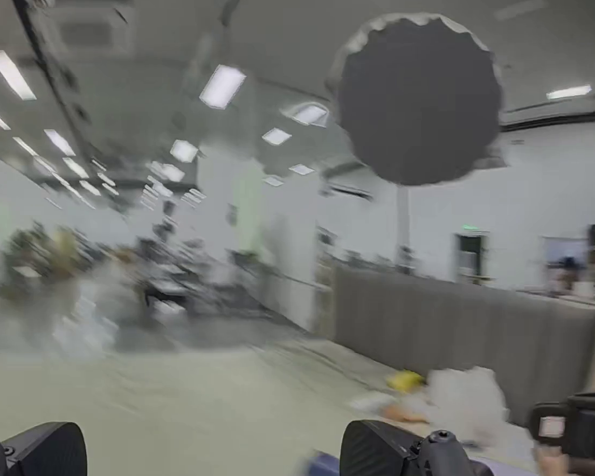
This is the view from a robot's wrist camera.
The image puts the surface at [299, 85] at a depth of 7.21 meters.
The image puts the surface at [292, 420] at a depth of 0.69 meters.
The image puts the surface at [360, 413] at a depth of 0.75 meters.
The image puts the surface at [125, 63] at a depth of 5.40 meters.
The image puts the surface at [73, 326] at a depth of 2.72 meters.
